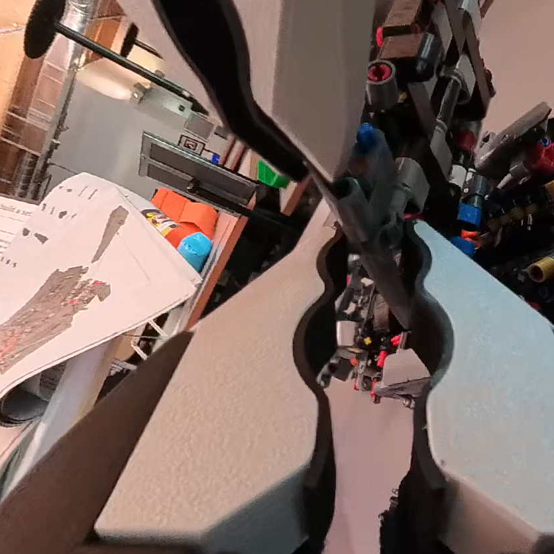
Estimate the distance from the camera to pixel (445, 28). 0.133 metres or so.
the depth at pixel (389, 385)? Roughly 0.241 metres.
In this picture, how far from the camera is pixel (443, 47)? It's 0.131 metres away.
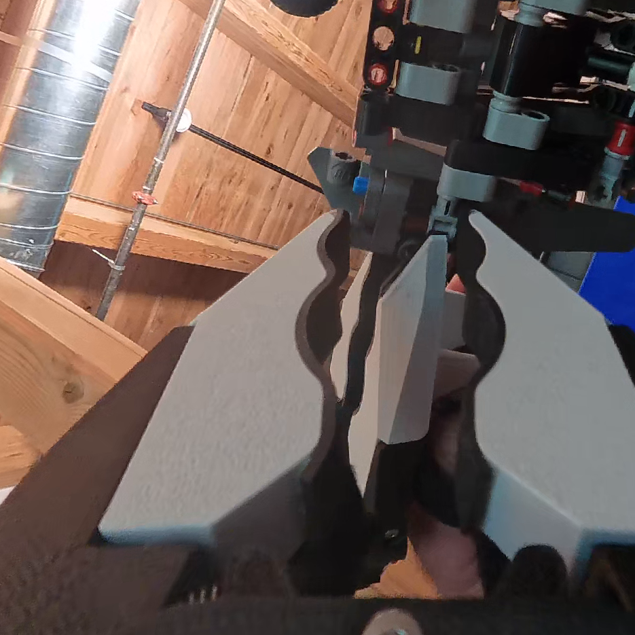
Estimate the distance from the camera to pixel (47, 293). 1.274 metres or so.
the depth at pixel (114, 35)? Roughly 1.788 metres.
In this picture, how far from the camera is pixel (99, 288)? It's 3.190 metres away.
